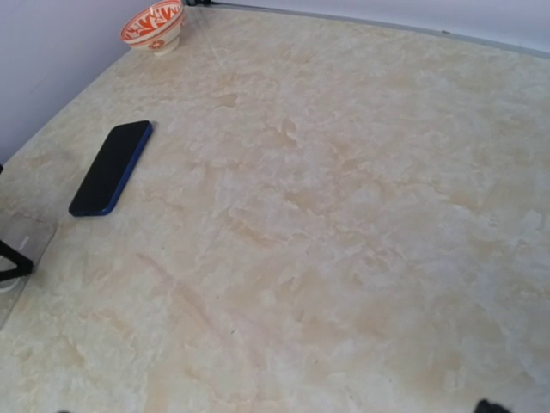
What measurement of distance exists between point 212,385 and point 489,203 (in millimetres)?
260

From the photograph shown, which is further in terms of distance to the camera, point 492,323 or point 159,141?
point 159,141

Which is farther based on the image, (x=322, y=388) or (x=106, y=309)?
(x=106, y=309)

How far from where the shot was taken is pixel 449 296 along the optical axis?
0.298 meters

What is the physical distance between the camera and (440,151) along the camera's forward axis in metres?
0.380

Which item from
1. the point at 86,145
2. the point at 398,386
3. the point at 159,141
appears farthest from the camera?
the point at 86,145

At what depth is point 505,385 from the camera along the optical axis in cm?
24.8

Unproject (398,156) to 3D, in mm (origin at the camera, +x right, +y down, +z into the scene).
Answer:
(117, -47, 392)

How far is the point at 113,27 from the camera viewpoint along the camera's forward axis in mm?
756

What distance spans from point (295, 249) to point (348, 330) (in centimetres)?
8.8

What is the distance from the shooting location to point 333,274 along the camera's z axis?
1.122 feet

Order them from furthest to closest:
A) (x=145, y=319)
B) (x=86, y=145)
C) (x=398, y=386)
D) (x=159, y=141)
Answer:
(x=86, y=145) > (x=159, y=141) > (x=145, y=319) > (x=398, y=386)

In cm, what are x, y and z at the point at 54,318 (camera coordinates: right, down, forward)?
(-22.1, 11.4, 41.4)

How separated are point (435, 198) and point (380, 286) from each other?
0.092m

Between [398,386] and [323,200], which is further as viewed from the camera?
[323,200]

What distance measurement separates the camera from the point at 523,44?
0.432 meters

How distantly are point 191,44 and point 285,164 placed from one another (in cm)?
36.0

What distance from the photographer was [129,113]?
60.9cm

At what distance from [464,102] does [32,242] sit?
0.519m

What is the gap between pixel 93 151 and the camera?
1.905ft

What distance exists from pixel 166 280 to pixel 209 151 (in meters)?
0.163

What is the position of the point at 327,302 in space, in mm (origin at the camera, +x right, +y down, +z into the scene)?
(44, 73, 329)

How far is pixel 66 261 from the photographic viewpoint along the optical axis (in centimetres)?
46.1
